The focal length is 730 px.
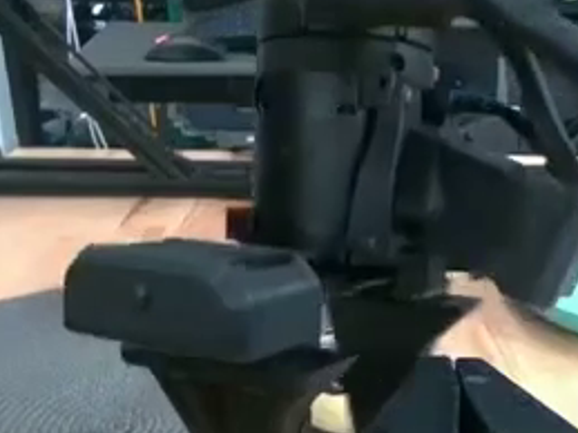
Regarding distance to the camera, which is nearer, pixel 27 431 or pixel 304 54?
pixel 304 54

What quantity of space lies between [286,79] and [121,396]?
27.7cm

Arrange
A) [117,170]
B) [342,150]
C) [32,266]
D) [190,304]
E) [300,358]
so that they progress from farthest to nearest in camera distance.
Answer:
[117,170]
[32,266]
[342,150]
[300,358]
[190,304]

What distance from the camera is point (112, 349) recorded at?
48.1cm

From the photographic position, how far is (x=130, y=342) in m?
0.17

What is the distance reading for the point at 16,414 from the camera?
1.364ft

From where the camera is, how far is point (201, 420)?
0.21m

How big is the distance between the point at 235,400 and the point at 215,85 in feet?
3.61

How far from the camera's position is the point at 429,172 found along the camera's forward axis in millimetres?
217

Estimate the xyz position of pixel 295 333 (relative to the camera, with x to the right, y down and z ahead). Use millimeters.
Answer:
(2, 30, 182)

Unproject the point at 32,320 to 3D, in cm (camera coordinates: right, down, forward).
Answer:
(-17.5, 7.3, 52.6)

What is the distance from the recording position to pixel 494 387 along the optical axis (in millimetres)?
88

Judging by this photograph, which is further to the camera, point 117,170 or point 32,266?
point 117,170

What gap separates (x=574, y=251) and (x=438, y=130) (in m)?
0.06

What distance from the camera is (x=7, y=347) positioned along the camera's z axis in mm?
488

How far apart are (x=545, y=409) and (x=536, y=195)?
12.8cm

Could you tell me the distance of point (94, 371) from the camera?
17.87 inches

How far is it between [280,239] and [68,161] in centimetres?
70.1

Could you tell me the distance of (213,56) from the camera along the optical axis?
1.33m

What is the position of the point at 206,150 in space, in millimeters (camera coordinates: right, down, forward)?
(-98, -80, 922)

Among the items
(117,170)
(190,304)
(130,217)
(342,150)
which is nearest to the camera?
(190,304)

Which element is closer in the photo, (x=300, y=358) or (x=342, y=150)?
(x=300, y=358)

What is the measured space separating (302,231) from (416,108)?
0.171 feet
